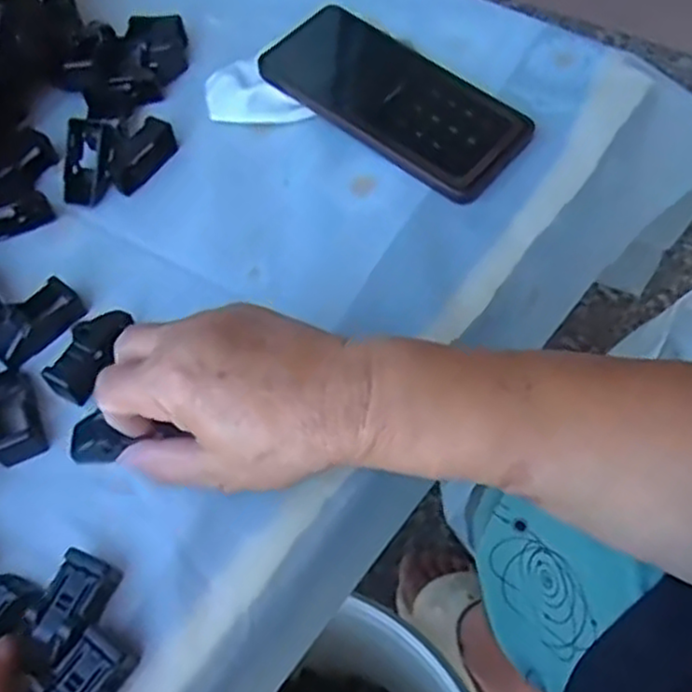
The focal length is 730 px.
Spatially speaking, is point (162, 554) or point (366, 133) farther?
point (366, 133)

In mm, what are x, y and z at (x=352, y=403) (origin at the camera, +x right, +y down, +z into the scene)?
(2, 23, 287)

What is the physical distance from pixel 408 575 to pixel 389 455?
518mm

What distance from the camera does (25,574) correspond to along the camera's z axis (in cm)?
31.5

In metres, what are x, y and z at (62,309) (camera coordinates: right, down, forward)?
(-0.148, -0.019, 0.380)

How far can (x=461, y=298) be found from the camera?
1.281 ft

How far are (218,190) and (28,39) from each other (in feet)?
0.505

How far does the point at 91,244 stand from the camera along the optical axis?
414 millimetres

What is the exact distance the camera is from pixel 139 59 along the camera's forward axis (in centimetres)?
48.2

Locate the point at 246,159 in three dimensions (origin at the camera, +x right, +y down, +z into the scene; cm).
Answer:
(-6.1, -11.5, 44.7)

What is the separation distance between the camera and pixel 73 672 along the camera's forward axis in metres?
0.283

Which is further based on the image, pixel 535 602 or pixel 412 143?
pixel 412 143

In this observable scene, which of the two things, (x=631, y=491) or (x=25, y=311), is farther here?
(x=25, y=311)

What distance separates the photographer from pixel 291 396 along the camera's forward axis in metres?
0.286

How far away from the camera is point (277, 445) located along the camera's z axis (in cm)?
28.7

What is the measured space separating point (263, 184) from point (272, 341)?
6.64 inches

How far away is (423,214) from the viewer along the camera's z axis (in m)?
0.414

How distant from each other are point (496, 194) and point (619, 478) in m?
0.193

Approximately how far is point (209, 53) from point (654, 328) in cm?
46.0

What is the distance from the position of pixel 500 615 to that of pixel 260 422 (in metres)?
0.219

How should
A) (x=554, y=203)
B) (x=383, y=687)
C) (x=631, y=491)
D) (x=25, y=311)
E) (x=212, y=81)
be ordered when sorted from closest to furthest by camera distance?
(x=631, y=491) < (x=25, y=311) < (x=554, y=203) < (x=212, y=81) < (x=383, y=687)

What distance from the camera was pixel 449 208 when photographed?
16.40 inches

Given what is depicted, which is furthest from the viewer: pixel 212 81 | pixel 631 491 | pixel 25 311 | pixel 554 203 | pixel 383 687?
pixel 383 687
